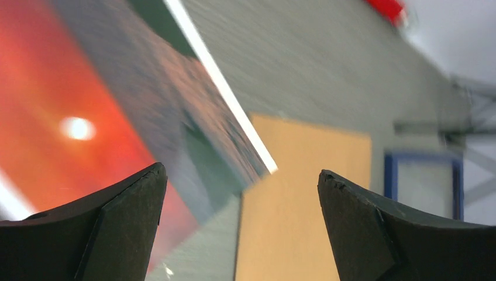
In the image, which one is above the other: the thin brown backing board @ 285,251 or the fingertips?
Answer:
The fingertips.
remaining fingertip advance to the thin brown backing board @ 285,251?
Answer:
~5.2 centimetres.
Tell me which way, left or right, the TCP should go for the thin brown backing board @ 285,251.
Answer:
Right.
